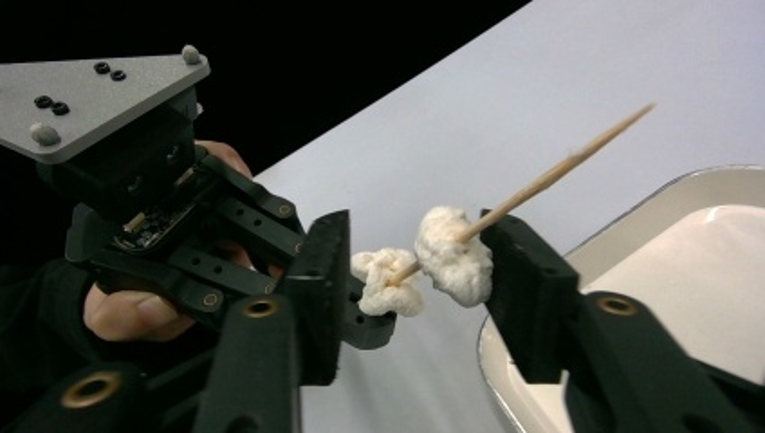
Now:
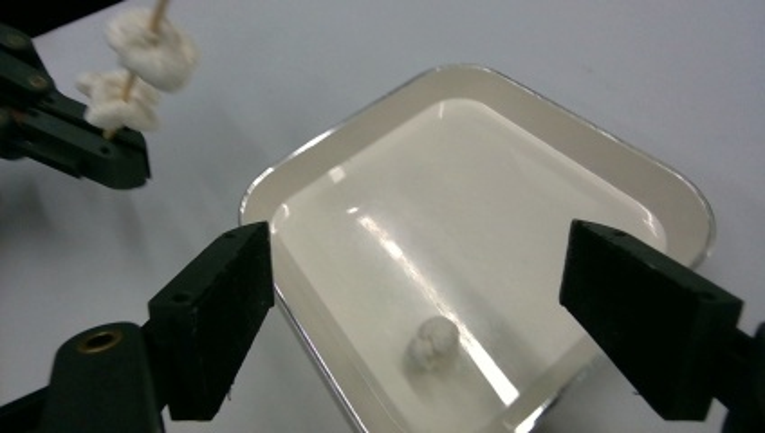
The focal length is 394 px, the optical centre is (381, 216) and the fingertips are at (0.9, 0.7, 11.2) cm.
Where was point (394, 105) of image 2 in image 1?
[641, 220]
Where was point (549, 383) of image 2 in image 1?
out of view
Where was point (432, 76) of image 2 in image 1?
[688, 182]
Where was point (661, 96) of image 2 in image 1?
out of view
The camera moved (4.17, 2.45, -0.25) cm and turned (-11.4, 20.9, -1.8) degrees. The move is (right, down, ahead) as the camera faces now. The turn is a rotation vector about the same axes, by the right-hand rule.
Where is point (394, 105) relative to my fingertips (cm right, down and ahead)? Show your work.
Same point in image 1: (641, 220)
Lens distortion: small
With the camera's turn undone = (641, 220) rotated by (11.4, -20.9, 1.8) degrees = (471, 150)
Parallax in x = 471 - 394 = 77 px
Pixels from centre = 471 - 381 = 90 px
Depth = (focal length * move right - pixels from centre * move ahead) / parallax = (394 * 4.17 - 90 * (-0.25)) / 77 = (1642.98 - (-22.5)) / 77 = 1665.48 / 77 = 21.6 cm
Right of the camera = (x - centre x) * depth / focal length = (394 - 381) * 21.6 / 394 = 0.7 cm
Down from the camera = (y - centre y) * depth / focal length = (105 - 216) * 21.6 / 394 = -6.1 cm
Offset = (right, down, depth) - fingertips = (0.7, -6.1, 21.6) - (0.9, 0.7, 11.2) = (-0.2, -6.8, 10.4) cm
If I closed now, would that point be between the fingertips? no
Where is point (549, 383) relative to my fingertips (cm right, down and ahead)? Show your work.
Same point in image 1: out of view, so can't triangulate
Depth by eye: about 12.4 cm
Right of the camera = (x - centre x) * depth / focal length = (549 - 381) * 12.4 / 394 = 5.3 cm
Down from the camera = (y - centre y) * depth / focal length = (383 - 216) * 12.4 / 394 = 5.3 cm
Offset = (right, down, depth) - fingertips = (5.3, 5.3, 12.4) - (0.9, 0.7, 11.2) = (4.4, 4.6, 1.2) cm
If I closed now, would that point be between the fingertips? no
